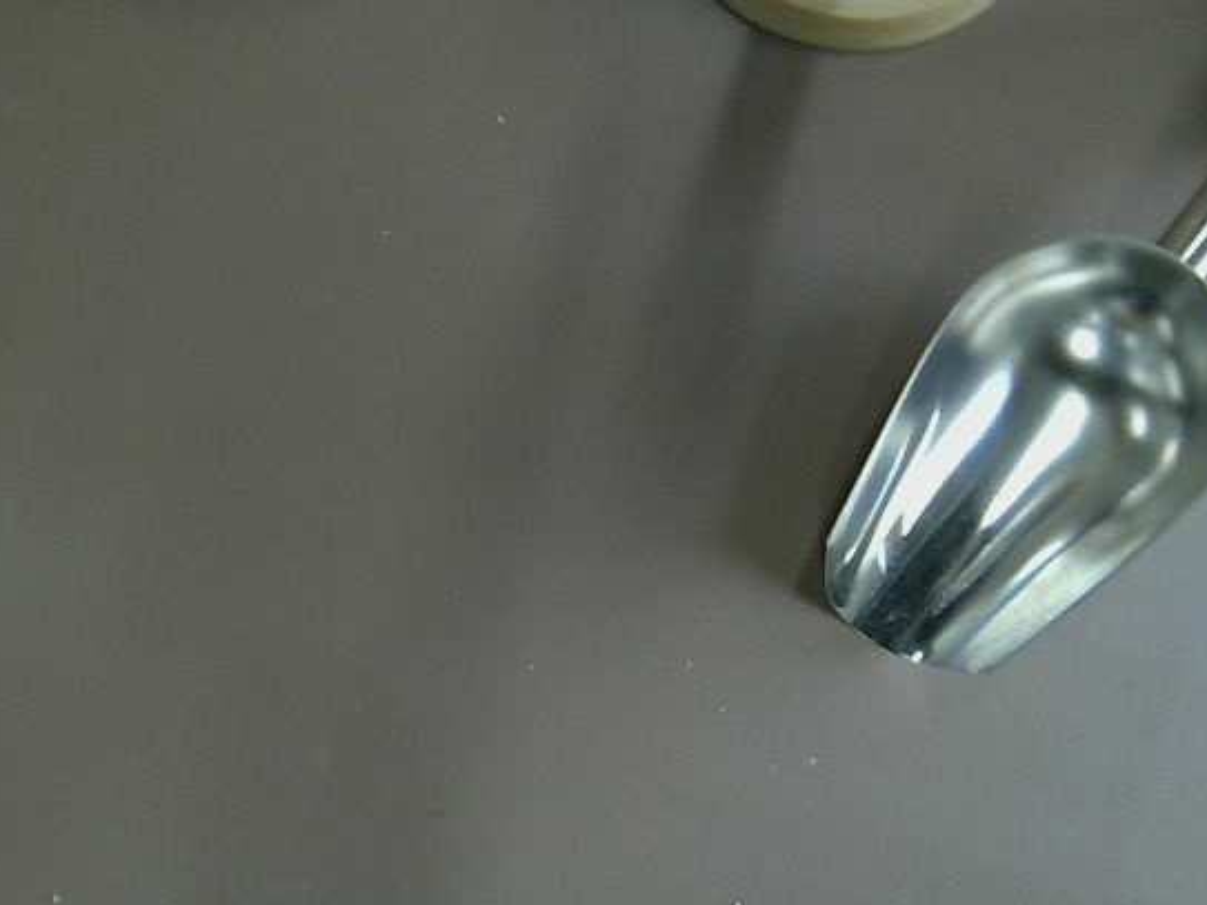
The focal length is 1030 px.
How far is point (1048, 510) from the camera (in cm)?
33.7
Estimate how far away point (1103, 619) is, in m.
0.36
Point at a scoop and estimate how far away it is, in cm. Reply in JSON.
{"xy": [1072, 405], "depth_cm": 33.7}
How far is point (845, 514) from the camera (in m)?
0.33
